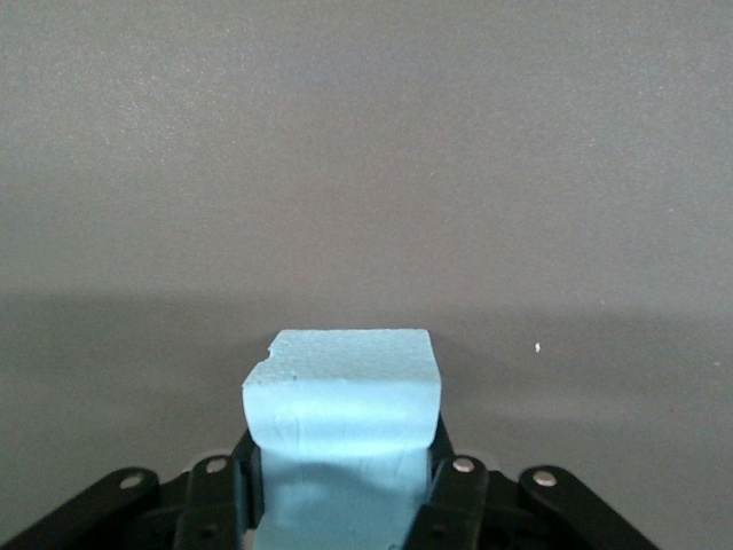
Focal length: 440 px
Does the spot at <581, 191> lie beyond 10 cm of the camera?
Yes

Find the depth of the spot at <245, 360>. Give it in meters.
0.181 m

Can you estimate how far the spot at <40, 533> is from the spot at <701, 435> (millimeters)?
231 mm

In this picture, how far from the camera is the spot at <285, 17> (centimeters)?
16.3 cm

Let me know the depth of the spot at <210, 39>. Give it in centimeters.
16.4 cm

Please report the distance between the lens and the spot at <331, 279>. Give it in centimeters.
17.7 cm

